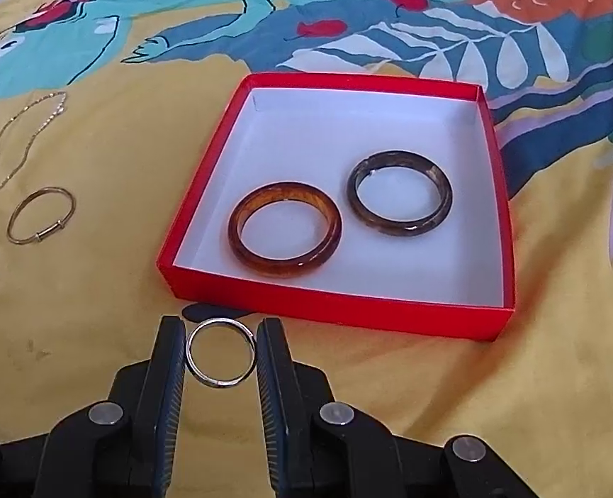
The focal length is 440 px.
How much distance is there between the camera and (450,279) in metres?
0.27

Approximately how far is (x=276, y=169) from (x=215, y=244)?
82mm

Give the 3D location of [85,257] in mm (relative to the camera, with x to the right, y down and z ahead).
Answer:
(-161, 8, 293)

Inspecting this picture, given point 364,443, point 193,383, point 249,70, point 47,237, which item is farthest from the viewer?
point 249,70

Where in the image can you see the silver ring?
(221, 352)

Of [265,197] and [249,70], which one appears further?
[249,70]

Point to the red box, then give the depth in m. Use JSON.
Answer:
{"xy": [323, 301], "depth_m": 0.231}

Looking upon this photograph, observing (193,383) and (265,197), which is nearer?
(193,383)

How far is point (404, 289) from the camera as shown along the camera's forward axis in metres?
0.27

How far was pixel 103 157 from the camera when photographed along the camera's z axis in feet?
1.20

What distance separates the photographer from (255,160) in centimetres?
34.3

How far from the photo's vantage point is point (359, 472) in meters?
0.07

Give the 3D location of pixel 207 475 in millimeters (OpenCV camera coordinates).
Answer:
(-44, 114, 193)

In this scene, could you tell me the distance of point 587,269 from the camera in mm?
235

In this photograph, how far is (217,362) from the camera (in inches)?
9.36

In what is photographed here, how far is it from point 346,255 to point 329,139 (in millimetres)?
115

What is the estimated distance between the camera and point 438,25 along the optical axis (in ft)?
1.52

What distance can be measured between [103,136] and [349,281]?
281 mm

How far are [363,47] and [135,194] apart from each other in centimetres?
27.5
